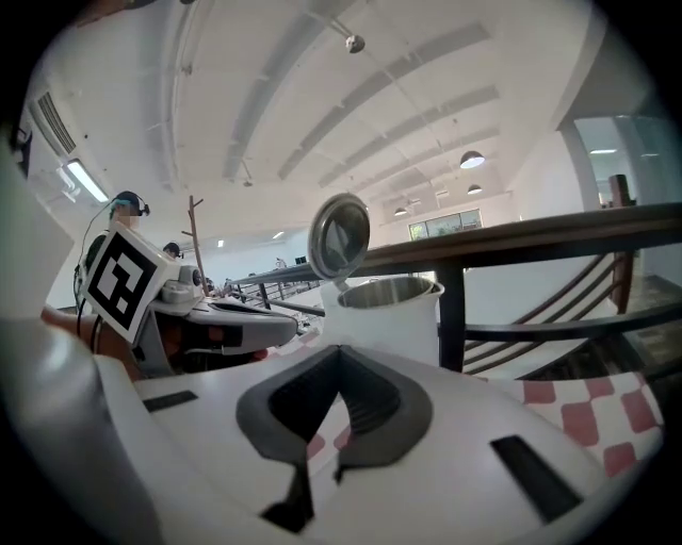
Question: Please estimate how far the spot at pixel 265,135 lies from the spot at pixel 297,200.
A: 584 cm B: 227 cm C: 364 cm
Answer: B

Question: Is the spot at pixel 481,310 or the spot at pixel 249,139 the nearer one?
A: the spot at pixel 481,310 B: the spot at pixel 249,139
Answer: A

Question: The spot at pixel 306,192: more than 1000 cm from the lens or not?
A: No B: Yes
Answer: A

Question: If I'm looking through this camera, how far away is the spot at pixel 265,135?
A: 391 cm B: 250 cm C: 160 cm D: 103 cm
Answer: B

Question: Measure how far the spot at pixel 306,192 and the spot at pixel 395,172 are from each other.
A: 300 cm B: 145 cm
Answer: A

